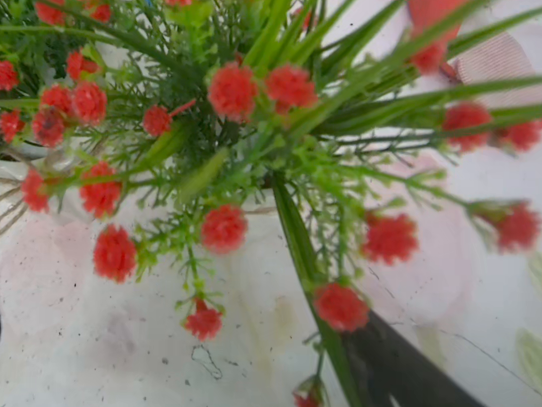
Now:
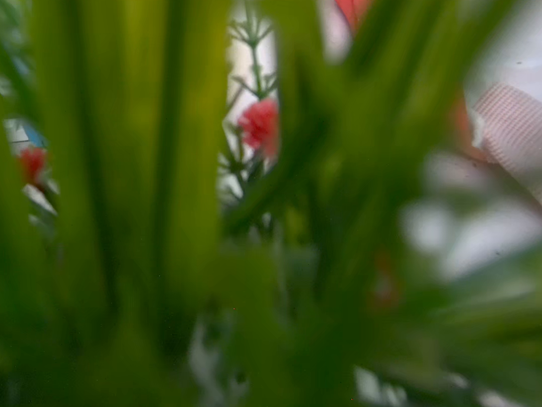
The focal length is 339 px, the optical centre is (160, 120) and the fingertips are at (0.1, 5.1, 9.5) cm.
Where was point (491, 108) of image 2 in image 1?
[481, 45]
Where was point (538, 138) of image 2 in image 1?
[505, 71]
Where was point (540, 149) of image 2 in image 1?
[501, 77]
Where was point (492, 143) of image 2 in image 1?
[462, 65]
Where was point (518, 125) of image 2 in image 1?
[496, 60]
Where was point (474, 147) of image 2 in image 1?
[448, 64]
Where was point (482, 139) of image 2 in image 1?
[455, 61]
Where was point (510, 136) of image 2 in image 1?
[483, 65]
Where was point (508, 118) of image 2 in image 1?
[491, 54]
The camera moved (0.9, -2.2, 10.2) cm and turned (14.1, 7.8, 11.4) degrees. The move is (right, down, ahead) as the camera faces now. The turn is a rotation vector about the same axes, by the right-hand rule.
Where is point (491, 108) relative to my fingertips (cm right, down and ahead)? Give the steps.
Same point in image 1: (481, 45)
Lens distortion: small
With the camera's turn undone = (481, 45) rotated by (-14.1, -7.8, -11.4) degrees = (383, 84)
Parallax in x = 383 - 491 = -108 px
Pixels from centre = 383 - 160 = 223 px
Depth = (focal length * move right - pixels from centre * move ahead) / parallax = (339 * 0.9 - 223 * 10.2) / (-108) = (305.1 - 2274.6) / (-108) = -1969.5 / (-108) = 18.2 cm
Right of the camera = (x - centre x) * depth / focal length = (491 - 160) * 18.2 / 339 = 17.8 cm
Down from the camera = (y - centre y) * depth / focal length = (108 - 120) * 18.2 / 339 = -0.6 cm
From the fingertips = (right, down, depth) - fingertips = (17.8, -0.6, 18.2) - (0.1, 5.1, 9.5) = (17.7, -5.7, 8.7) cm
Between the fingers? no
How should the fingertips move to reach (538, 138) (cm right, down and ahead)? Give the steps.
Same point in image 1: (505, 71)
Lens distortion: small
With the camera's turn undone = (505, 71) rotated by (-14.1, -7.8, -11.4) degrees = (409, 101)
Parallax in x = 409 - 538 = -129 px
Pixels from centre = 409 - 160 = 249 px
Depth = (focal length * move right - pixels from centre * move ahead) / parallax = (339 * 0.9 - 249 * 10.2) / (-129) = (305.1 - 2539.8) / (-129) = -2234.7 / (-129) = 17.3 cm
Right of the camera = (x - centre x) * depth / focal length = (538 - 160) * 17.3 / 339 = 19.3 cm
Down from the camera = (y - centre y) * depth / focal length = (138 - 120) * 17.3 / 339 = 0.9 cm
From the fingertips = (right, down, depth) - fingertips = (19.3, 0.9, 17.3) - (0.1, 5.1, 9.5) = (19.2, -4.2, 7.8) cm
Between the fingers? no
